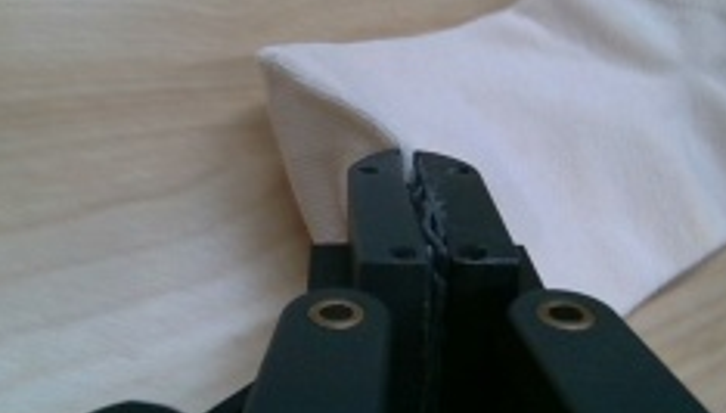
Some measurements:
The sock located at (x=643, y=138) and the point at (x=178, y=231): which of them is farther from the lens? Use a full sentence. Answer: Comparing the sock located at (x=643, y=138) with the point at (x=178, y=231), the object at greater depth is the sock located at (x=643, y=138).
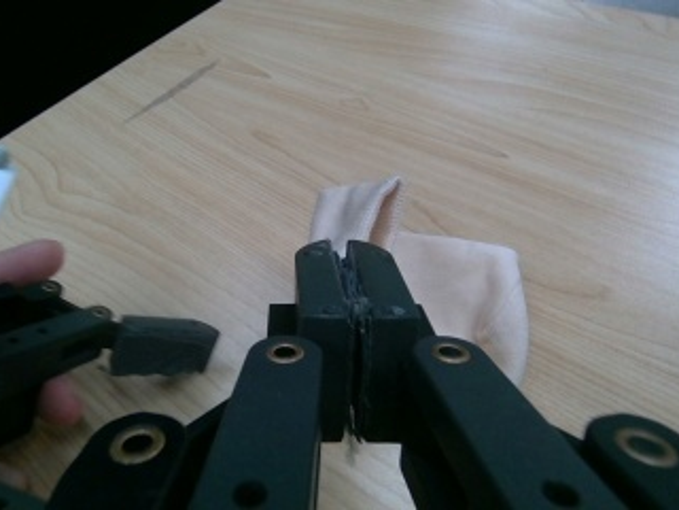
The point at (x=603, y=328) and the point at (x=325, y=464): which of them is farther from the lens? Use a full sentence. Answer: Comparing the point at (x=603, y=328) with the point at (x=325, y=464), the object at greater depth is the point at (x=603, y=328).
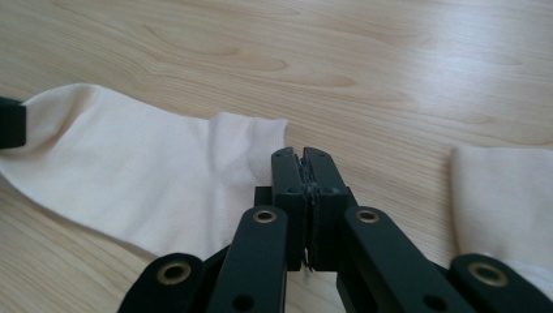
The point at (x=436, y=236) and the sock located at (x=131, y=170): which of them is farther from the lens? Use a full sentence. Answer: Comparing the point at (x=436, y=236) with the sock located at (x=131, y=170), the object at greater depth is the sock located at (x=131, y=170).
